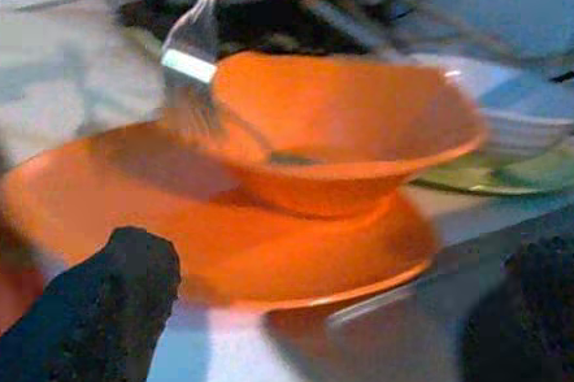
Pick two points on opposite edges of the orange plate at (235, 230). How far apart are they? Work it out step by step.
Physical size: about 21.2 cm
Edge pixels: (16, 167), (407, 280)
Size in the image = sqrt((407 - 16)^2 + (280 - 167)^2) = 407 px
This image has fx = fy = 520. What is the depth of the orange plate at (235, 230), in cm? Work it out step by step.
Depth = focal length * physical size / size in the image = 520 * 21.2 / 407 = 27.1 cm
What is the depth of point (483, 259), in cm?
31.2
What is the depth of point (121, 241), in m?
0.088
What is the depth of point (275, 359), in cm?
21.9
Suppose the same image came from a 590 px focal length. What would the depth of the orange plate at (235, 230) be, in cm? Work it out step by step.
Depth = focal length * physical size / size in the image = 590 * 21.2 / 407 = 30.7 cm
